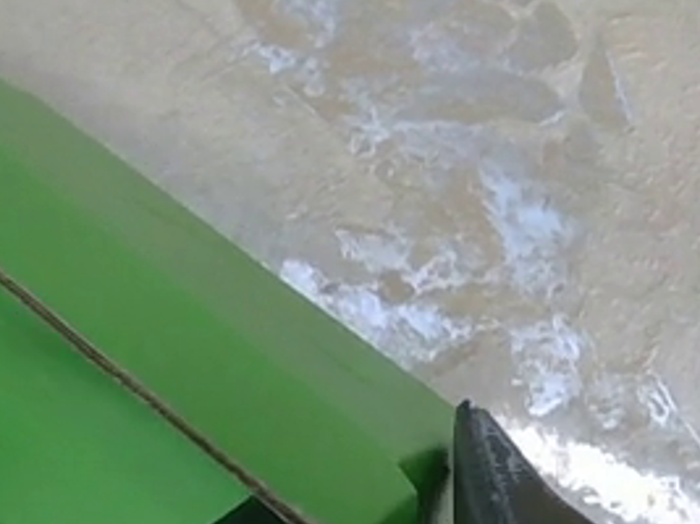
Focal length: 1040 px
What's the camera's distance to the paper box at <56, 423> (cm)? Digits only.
21.7
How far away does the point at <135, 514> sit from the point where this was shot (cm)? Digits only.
20.8
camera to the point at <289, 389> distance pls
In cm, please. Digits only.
11.3
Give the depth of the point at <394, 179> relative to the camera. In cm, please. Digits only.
23.0
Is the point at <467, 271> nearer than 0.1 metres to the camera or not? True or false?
false
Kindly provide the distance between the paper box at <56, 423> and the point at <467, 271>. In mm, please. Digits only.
92
